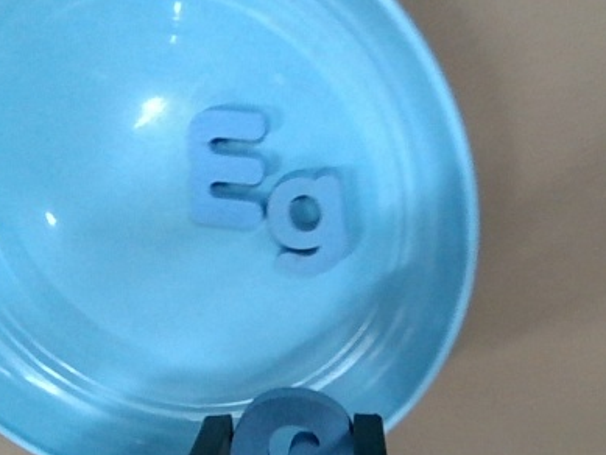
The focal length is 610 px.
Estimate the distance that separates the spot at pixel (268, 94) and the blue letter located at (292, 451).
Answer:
Best guess: 4 inches.
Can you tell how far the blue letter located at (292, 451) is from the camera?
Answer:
6 inches from the camera.
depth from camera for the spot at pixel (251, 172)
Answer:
Roughly 7 inches from the viewpoint.
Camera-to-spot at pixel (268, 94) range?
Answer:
The camera is 7 inches from the spot at pixel (268, 94).
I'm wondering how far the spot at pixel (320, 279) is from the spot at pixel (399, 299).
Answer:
Best guess: 1 inch.
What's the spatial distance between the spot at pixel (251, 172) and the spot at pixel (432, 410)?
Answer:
The distance is about 4 inches.
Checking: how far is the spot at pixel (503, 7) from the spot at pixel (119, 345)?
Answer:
7 inches
